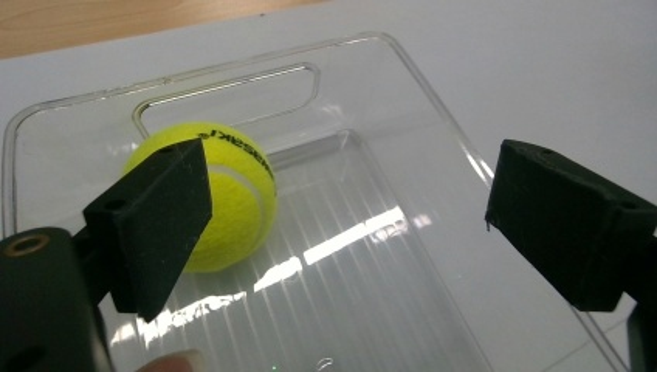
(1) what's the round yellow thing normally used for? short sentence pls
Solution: It's normally hit back and forth with rackets in a game of tennis.
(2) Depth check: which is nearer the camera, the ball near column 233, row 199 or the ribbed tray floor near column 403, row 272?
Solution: The ball.
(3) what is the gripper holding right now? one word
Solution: Nothing
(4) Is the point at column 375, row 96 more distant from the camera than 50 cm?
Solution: No.
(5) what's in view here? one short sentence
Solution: A yellow tennis ball in a clear plastic tray, with black gripper jaws, a bit of a fingertip, a white surface and some wood behind it.
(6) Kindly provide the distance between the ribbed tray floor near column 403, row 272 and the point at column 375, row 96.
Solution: Approx. 12.3 cm.
